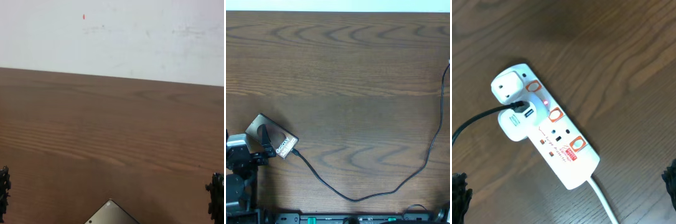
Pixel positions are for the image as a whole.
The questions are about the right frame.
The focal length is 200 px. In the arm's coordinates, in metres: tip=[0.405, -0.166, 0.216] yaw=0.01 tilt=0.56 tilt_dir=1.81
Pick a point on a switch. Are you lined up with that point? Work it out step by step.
Switch: at (556, 114)
Spot straight below the gripper: (579, 150)
Offset right in the image ~ -0.034 m
Offset up in the image ~ 0.052 m
Image right, in the arm's axes = (cos(yaw), sin(yaw)) = (cos(0.01), sin(0.01)) = (1.000, 0.010)
Image up, in the arm's axes = (-sin(yaw), cos(yaw)) = (-0.010, 1.000)
Move = offset right * image right + offset up * image up = -0.034 * (1.000, 0.010) + 0.052 * (-0.010, 1.000) = (-0.035, 0.052) m
Target = tip + move = (0.405, -0.166) + (-0.035, 0.052) = (0.370, -0.114) m
Distance to move = sqrt((-0.035)**2 + 0.052**2) = 0.063 m
Lined up (within 0.02 m)? 0.063 >= 0.02, so no
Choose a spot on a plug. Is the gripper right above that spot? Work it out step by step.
Plug: at (514, 122)
Spot straight below the gripper: (579, 150)
Offset right in the image ~ -0.086 m
Offset up in the image ~ 0.039 m
Image right, in the arm's axes = (cos(yaw), sin(yaw)) = (cos(0.01), sin(0.01)) = (1.000, 0.010)
Image up, in the arm's axes = (-sin(yaw), cos(yaw)) = (-0.010, 1.000)
Move = offset right * image right + offset up * image up = -0.086 * (1.000, 0.010) + 0.039 * (-0.010, 1.000) = (-0.086, 0.038) m
Target = tip + move = (0.405, -0.166) + (-0.086, 0.038) = (0.319, -0.128) m
Distance to move = sqrt((-0.086)**2 + 0.038**2) = 0.094 m
Lined up (within 0.02 m)? 0.094 >= 0.02, so no
